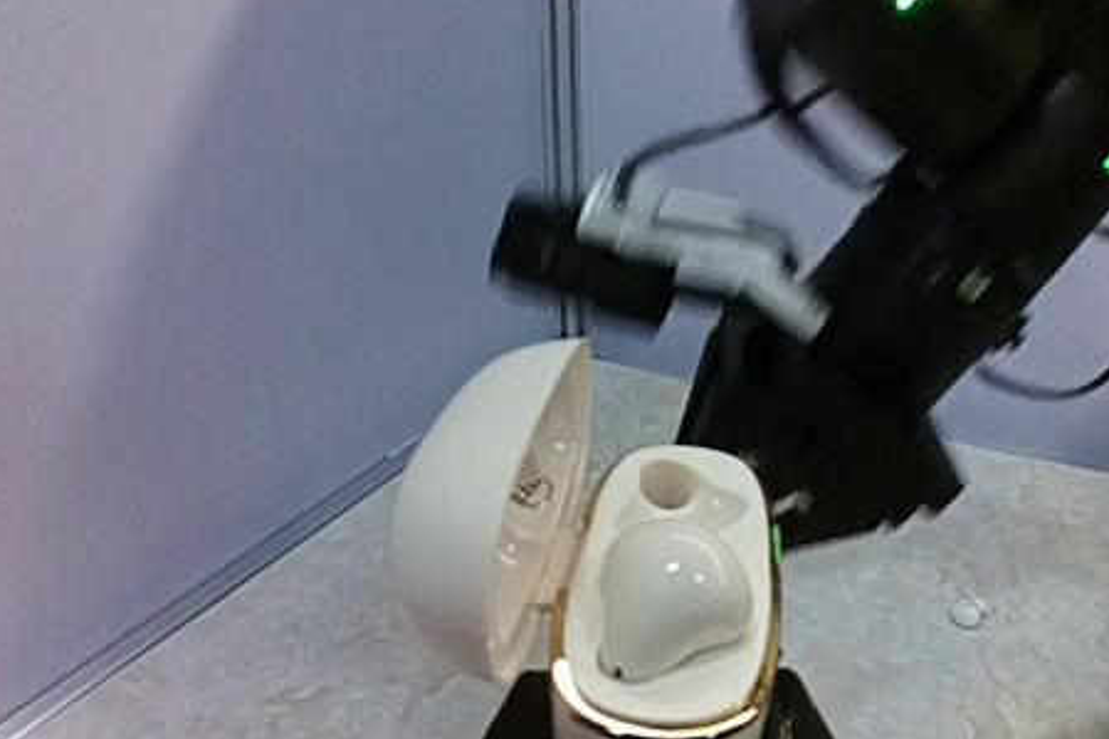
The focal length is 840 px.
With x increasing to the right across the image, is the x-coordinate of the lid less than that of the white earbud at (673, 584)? yes
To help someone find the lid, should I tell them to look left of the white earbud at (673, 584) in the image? yes
